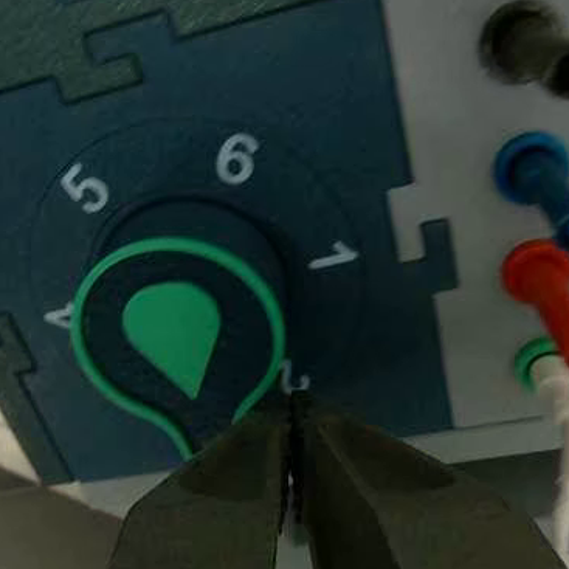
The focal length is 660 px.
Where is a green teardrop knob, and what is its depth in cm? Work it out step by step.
Pixel: (175, 335)
Edges: (101, 260), (271, 384)
Size in the image = √((271 - 101)² + (384 - 260)²) = 210 px
Actual size ≈ 4.1 cm
Distance = focal length · actual size / size in the image = 660 · 4.1 / 210 = 12.9 cm
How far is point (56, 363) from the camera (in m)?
0.158
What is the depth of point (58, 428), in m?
0.168
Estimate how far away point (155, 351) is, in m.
0.127
